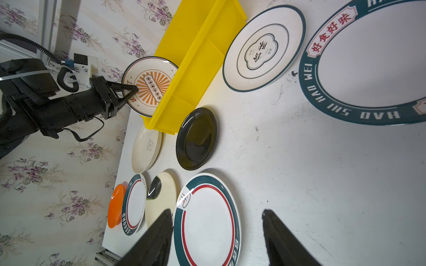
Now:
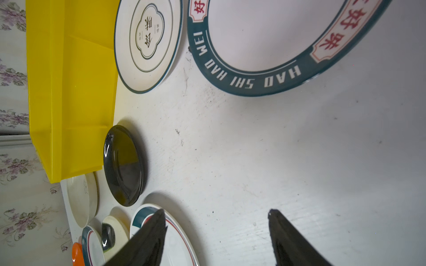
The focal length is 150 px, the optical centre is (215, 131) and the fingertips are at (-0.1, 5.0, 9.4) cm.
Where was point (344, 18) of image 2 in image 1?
out of view
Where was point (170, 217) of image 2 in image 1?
[228, 191]
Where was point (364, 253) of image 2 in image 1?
out of view
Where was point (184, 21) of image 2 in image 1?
[300, 53]
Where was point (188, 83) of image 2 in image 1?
[281, 97]
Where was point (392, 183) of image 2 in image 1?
out of view
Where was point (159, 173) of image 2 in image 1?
[225, 155]
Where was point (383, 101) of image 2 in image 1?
out of view
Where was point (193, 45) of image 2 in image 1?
[301, 71]
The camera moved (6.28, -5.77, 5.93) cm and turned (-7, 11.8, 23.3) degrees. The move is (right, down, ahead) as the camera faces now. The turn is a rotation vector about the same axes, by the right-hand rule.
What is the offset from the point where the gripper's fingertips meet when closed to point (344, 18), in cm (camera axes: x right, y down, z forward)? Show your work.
Match in image 1: out of view, so can't triangulate
Depth by eye ≈ 11.3 cm
Right of the camera ≈ 9.8 cm
Down from the camera ≈ -8.1 cm
Offset = (right, down, depth) − fingertips = (9.8, -8.1, 11.3) − (-0.1, 5.0, 9.4) = (9.9, -13.1, 1.9) cm
Between the fingers? no
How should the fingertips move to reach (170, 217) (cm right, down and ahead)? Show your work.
Match in image 1: (228, 191)
Lens distortion: small
Without the rotation = (228, 191) rotated by (7, -11.8, -23.3) degrees = (216, 167)
Parallax in y = 167 − 217 = -50 px
Pixels from centre = 167 − 131 = 36 px
Depth = (focal length × move down − pixels from centre × move ahead) / parallax = (150 × (-5.77) − 36 × 5.93) / (-50) = (-865.5 − 213.48) / (-50) = -1078.98 / (-50) = 21.6 cm
Right of the camera ≈ -6.5 cm
Down from the camera ≈ 11.7 cm
Offset = (right, down, depth) − fingertips = (-6.5, 11.7, 21.6) − (-0.1, 5.0, 9.4) = (-6.4, 6.7, 12.2) cm
Between the fingers? no
